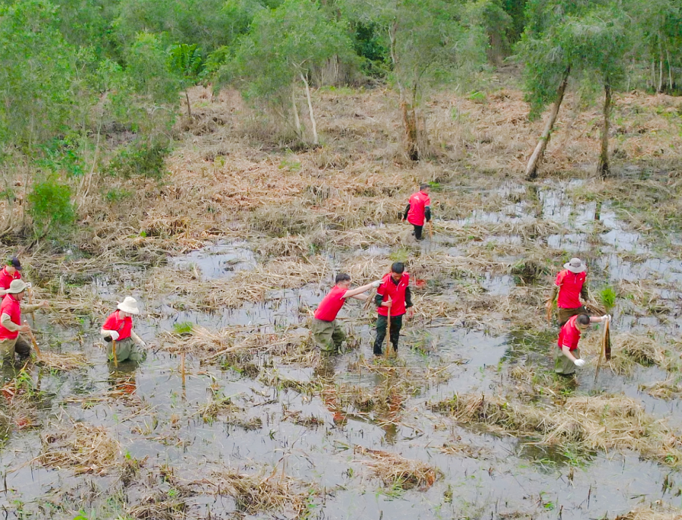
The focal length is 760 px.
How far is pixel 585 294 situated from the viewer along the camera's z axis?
11.5 meters

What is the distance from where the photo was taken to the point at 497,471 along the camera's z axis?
8.23 metres

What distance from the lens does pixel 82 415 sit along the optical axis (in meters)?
9.41

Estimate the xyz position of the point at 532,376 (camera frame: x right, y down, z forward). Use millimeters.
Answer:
(2616, 1595, 10296)

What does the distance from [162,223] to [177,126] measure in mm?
12207

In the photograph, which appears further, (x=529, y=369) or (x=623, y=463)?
(x=529, y=369)

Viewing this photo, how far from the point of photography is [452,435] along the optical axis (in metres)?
8.96

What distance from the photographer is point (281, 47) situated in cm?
2461

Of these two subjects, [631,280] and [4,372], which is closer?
[4,372]

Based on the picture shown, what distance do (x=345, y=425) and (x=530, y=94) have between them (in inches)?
588

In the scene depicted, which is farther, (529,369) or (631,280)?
(631,280)

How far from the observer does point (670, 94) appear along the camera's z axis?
33.3 m

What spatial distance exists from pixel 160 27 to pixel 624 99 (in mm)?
19814

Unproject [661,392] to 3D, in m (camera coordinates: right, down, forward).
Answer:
(4.18, 1.73, 9.81)

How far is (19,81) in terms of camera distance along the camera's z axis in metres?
15.8

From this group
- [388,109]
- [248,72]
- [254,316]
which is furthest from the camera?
[388,109]

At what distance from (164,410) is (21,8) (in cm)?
1028

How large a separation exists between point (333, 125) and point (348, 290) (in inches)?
725

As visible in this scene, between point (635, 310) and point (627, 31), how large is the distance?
10.1m

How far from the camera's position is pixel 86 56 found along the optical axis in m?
18.0

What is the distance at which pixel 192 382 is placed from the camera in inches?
406

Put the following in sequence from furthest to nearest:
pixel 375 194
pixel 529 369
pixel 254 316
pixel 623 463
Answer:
pixel 375 194 > pixel 254 316 > pixel 529 369 > pixel 623 463

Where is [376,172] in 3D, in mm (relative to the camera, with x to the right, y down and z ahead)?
(1068, -2587, 22607)
